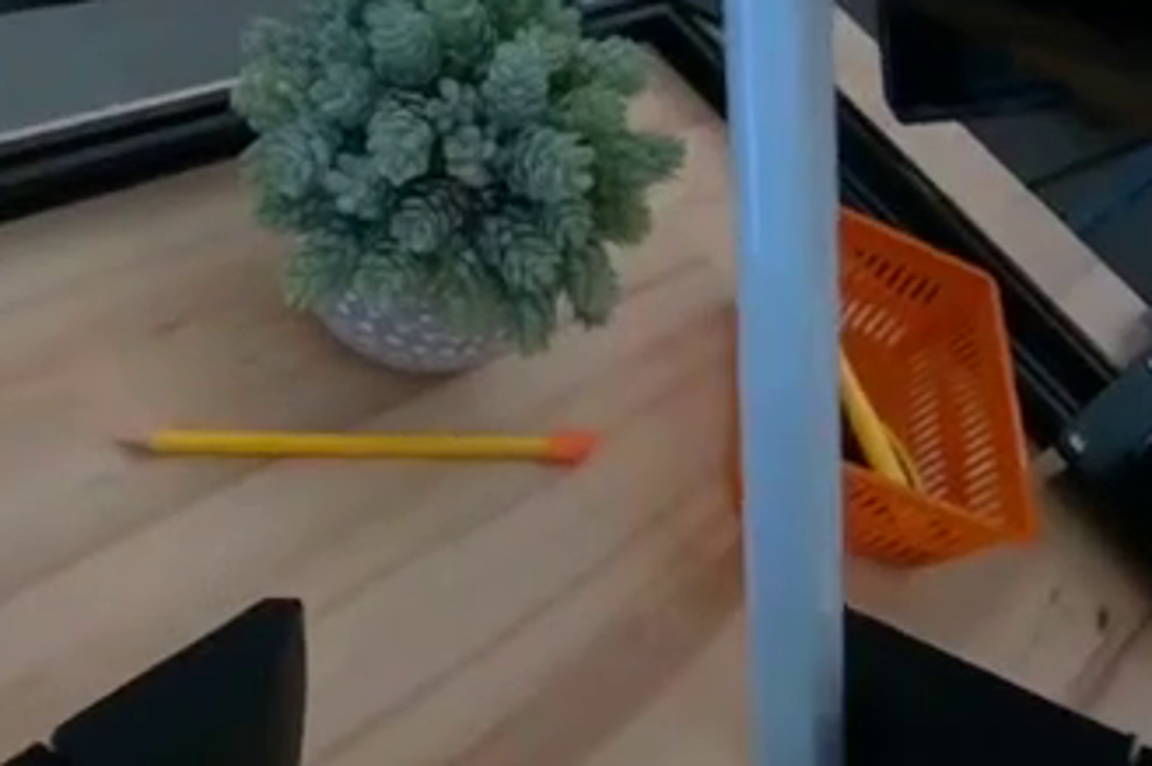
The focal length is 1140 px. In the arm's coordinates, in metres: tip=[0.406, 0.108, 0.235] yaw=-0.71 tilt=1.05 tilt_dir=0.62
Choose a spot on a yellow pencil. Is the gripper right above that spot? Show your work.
Yellow pencil: at (561, 445)
Spot straight below the gripper: (567, 665)
Gap right in the image ≈ 0.118 m
Gap up in the image ≈ 0.226 m
Image right, in the arm's axes = (cos(yaw), sin(yaw)) = (cos(-0.71), sin(-0.71)) = (0.758, -0.652)
Image up, in the arm's axes = (-sin(yaw), cos(yaw)) = (0.652, 0.758)
Move = gap right * image right + gap up * image up = 0.118 * (0.758, -0.652) + 0.226 * (0.652, 0.758) = (0.237, 0.094) m
New position = tip + move = (0.406, 0.108) + (0.237, 0.094) = (0.643, 0.202) m
Distance to move = sqrt(0.237^2 + 0.094^2) = 0.255 m
Lined up (within 0.02 m)? 0.255 >= 0.02, so no
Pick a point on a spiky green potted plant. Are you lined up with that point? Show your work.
Spiky green potted plant: at (449, 162)
Spot straight below the gripper: (567, 665)
Gap right in the image ≈ 0.030 m, ignoring height (the point only appears left of the landing spot because of the viewpoint)
Gap up in the image ≈ 0.230 m
Image right, in the arm's axes = (cos(yaw), sin(yaw)) = (cos(-0.71), sin(-0.71)) = (0.758, -0.652)
Image up, in the arm's axes = (-sin(yaw), cos(yaw)) = (0.652, 0.758)
Move = gap right * image right + gap up * image up = 0.030 * (0.758, -0.652) + 0.230 * (0.652, 0.758) = (0.173, 0.155) m
New position = tip + move = (0.406, 0.108) + (0.173, 0.155) = (0.579, 0.263) m
Distance to move = sqrt(0.173^2 + 0.155^2) = 0.232 m
Lined up (within 0.02 m)? 0.232 >= 0.02, so no
